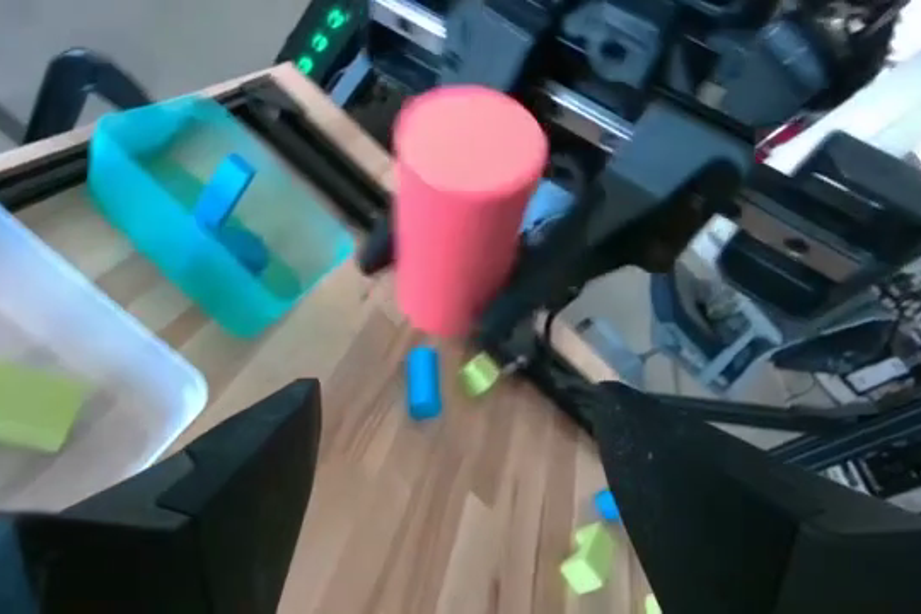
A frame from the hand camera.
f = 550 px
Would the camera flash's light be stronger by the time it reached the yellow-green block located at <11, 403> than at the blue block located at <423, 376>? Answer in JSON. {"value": "yes"}
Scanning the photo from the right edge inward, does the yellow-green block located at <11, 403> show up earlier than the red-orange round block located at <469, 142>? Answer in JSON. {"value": "no"}
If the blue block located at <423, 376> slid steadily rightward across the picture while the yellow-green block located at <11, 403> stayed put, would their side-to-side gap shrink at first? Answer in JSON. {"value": "no"}
